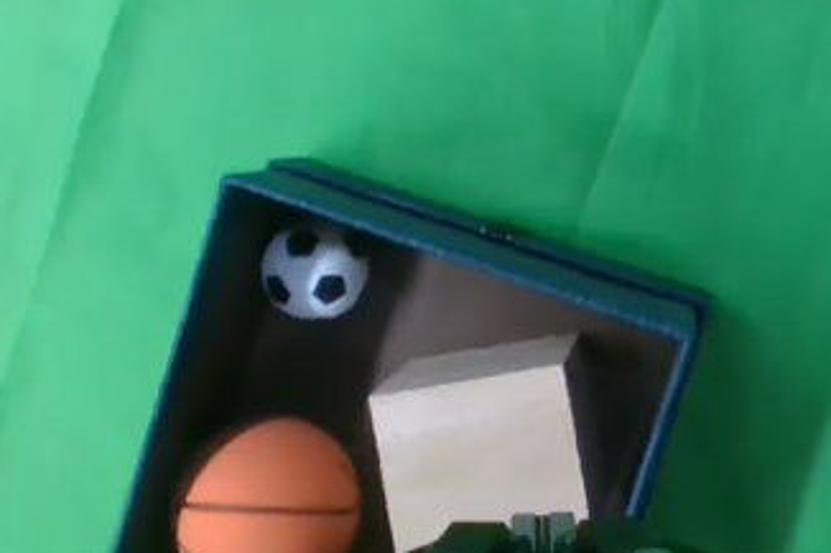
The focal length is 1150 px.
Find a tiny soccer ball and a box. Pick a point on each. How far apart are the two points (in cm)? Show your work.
Tiny soccer ball: pixel (314, 263), depth ≈ 37.0 cm
Box: pixel (508, 304), depth ≈ 40.2 cm
Gap across the image ≈ 6.3 cm
Depth gap = 40.2 - 37.0 = 3.2 cm
Distance = sqrt(gap across the image^2 + depth gap^2) = sqrt(6.3^2 + 3.2^2) = 7.1 cm
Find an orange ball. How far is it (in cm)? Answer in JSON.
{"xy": [268, 510], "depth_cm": 35.6}
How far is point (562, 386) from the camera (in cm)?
33.7
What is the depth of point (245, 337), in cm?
39.5
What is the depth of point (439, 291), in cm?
40.4
